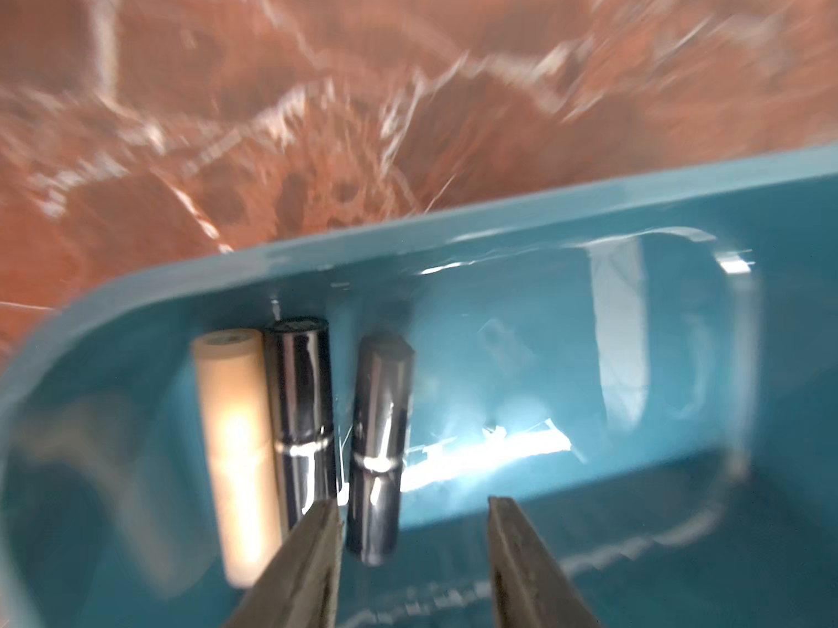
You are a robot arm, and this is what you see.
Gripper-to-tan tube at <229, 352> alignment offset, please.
Left 57 millimeters, up 24 millimeters.
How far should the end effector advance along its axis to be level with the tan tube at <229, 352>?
35 millimeters.
